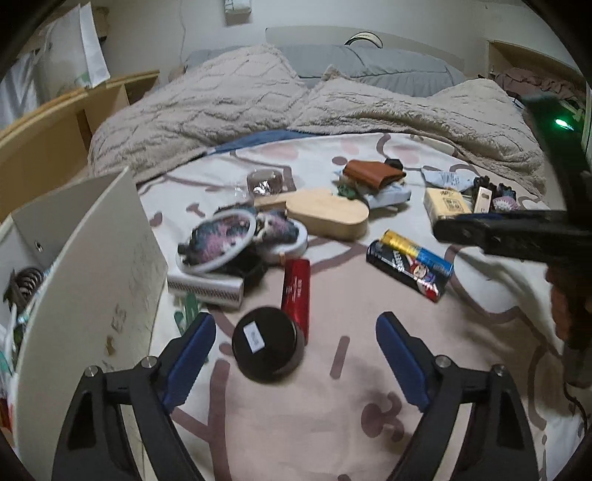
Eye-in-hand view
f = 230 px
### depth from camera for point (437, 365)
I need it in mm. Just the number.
65

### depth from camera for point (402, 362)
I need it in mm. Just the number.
79

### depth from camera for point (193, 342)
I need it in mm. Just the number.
87

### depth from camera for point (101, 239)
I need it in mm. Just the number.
105

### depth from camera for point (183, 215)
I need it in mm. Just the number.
269

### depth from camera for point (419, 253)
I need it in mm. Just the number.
190

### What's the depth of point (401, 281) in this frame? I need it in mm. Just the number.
184

